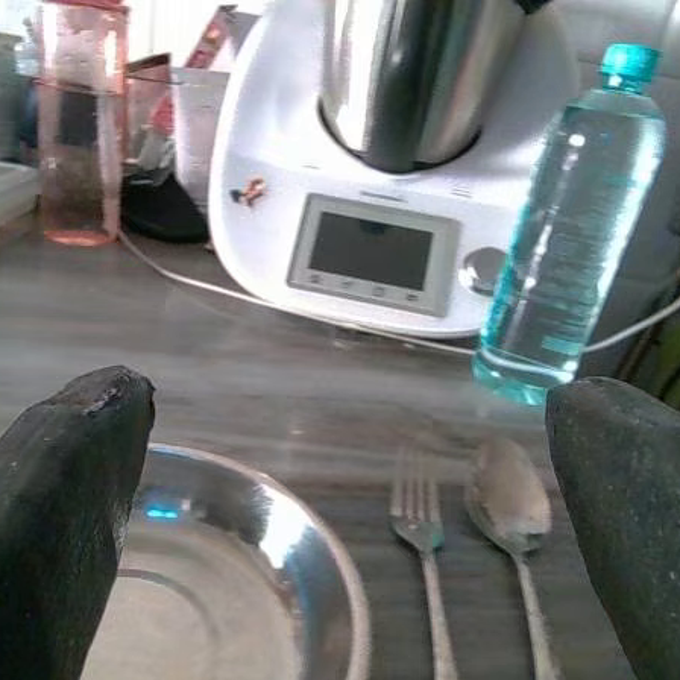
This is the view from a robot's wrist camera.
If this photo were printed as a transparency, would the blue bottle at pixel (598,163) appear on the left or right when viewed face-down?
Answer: left
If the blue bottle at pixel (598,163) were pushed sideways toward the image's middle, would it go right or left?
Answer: left
